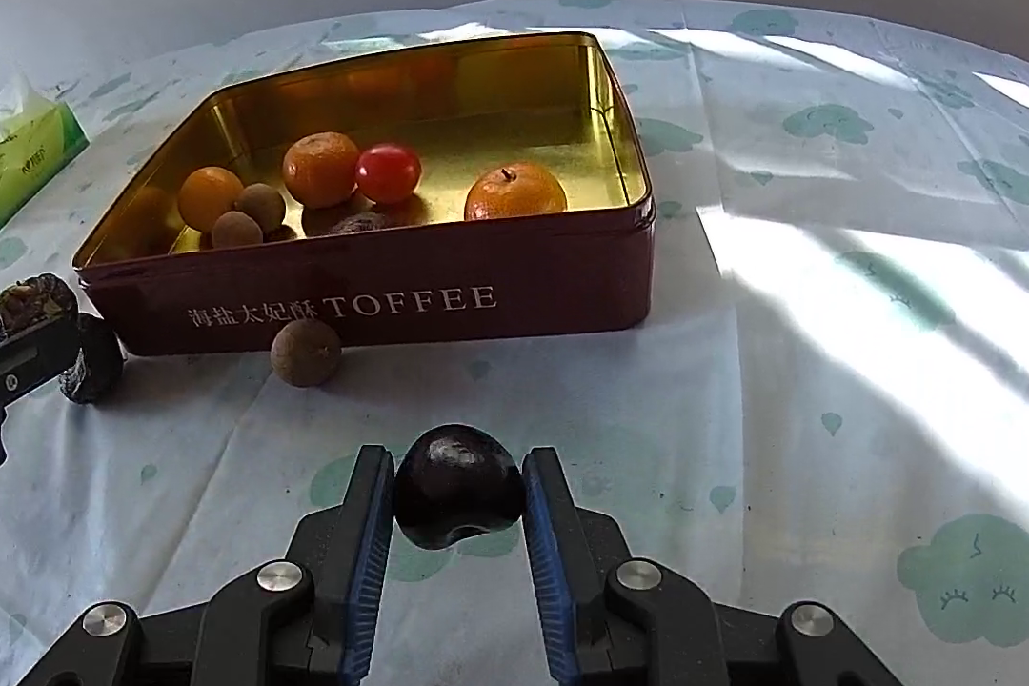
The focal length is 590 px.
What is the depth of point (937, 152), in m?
0.247
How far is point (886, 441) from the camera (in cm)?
14.8
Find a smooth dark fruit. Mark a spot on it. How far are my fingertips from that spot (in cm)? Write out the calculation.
Where the fingertips would meet: pixel (461, 477), depth ≈ 12.9 cm
Smooth dark fruit: pixel (457, 499), depth ≈ 11.0 cm
Forward = object depth - fingertip depth = 11.0 - 12.9 = -1.9 cm
Right of the fingertips ≈ -0.1 cm
Down from the fingertips ≈ -0.1 cm
Distance = √(forward² + right² + down²) = √((-1.9)² + (-0.1)² + (-0.1)²) = 1.9 cm
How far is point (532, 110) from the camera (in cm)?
32.2
